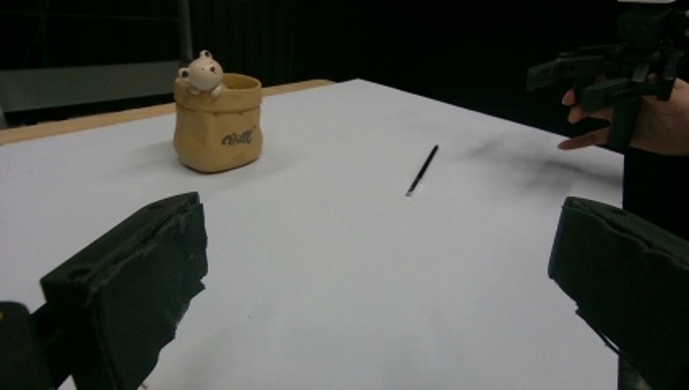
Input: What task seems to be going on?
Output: Possibly putting the pen-like object in the pot
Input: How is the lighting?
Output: Dim, with a dark background
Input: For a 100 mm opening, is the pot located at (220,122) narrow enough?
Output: Yes
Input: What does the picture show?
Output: A gripper's dark jaws face a white tabletop holding a tan pot with a small bear figure and a thin dark pen-like object, while a hand and another dark device appear at the right.
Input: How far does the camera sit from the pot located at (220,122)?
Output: 314 mm
